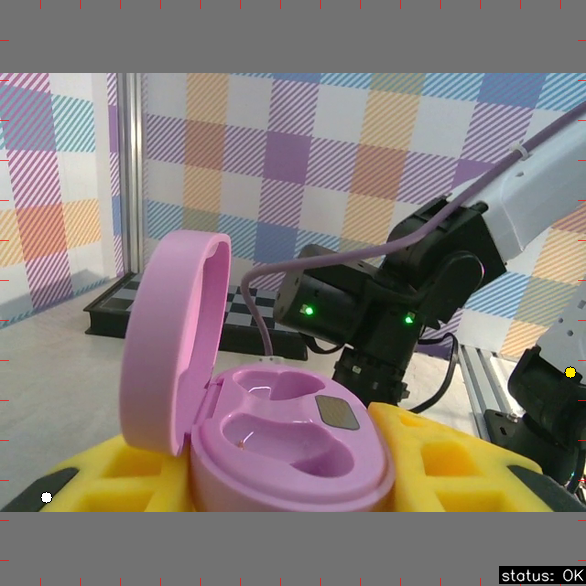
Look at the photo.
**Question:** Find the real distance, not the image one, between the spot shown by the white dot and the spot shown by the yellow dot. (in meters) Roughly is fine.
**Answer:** Roughly 0.42 meters

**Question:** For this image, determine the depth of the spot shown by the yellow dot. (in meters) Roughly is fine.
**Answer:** Roughly 0.34 meters

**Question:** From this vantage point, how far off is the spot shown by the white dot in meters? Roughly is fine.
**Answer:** Roughly 0.05 meters

